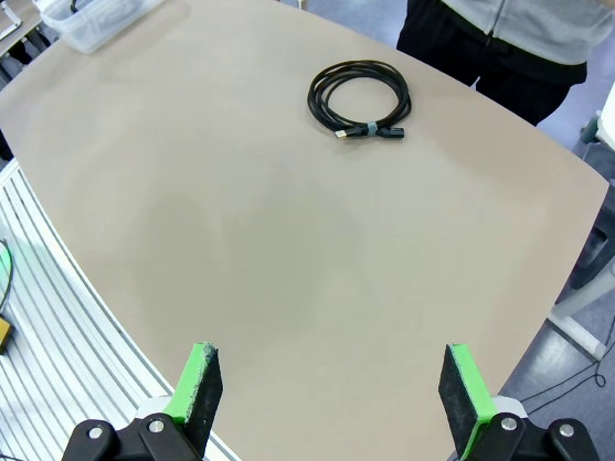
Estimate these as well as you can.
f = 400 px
Pick the nearer of the bin at (108, 4) and the surface at (279, 331). Tell me briefly. The surface at (279, 331), it seems.
Let me know the depth of the surface at (468, 0). Measure in millimetres. Roughly is fine. Tell me briefly. Around 570 millimetres.
Would you say the surface at (202, 277) or the surface at (41, 339) is farther from the camera? Answer in a sentence. The surface at (41, 339) is more distant.
how far away is the surface at (267, 71) from the camera in this shot
Measure in millimetres. Roughly is fine. Tell me briefly. 633 millimetres or so.
What's the as-the-crow-flies distance from the bin at (108, 4) to the surface at (202, 277), in millimetres? Roughly is fine. Answer in a sentence. They're about 659 millimetres apart.
camera to the surface at (526, 13) distance pls
Measure in millimetres. Roughly is fine. Tell me briefly. About 508 millimetres from the camera.
What's the distance to the surface at (359, 92) from the camera position, in millimetres? Roughly is fine. Tell me briefly. Estimated at 587 millimetres.
